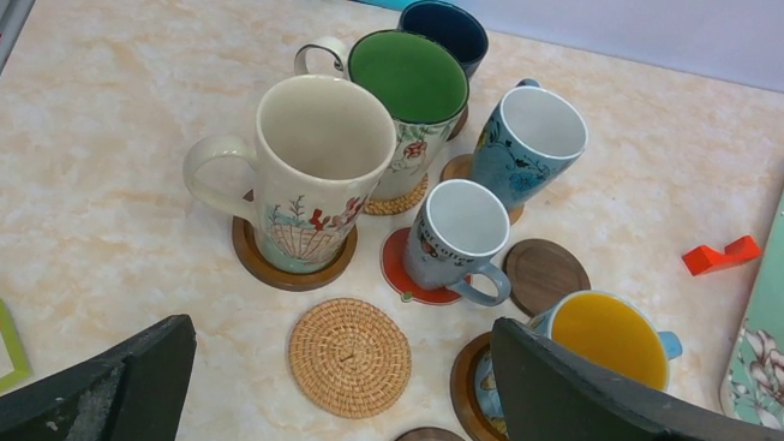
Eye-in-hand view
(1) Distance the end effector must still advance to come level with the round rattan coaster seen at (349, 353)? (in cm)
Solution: 13.3cm.
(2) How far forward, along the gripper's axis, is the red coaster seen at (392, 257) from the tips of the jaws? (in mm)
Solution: 226mm.
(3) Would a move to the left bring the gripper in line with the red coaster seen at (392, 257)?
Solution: No.
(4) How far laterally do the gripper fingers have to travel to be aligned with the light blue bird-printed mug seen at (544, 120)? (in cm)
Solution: Right: 18.7cm.
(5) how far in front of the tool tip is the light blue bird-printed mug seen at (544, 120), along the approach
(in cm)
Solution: 32.2cm.
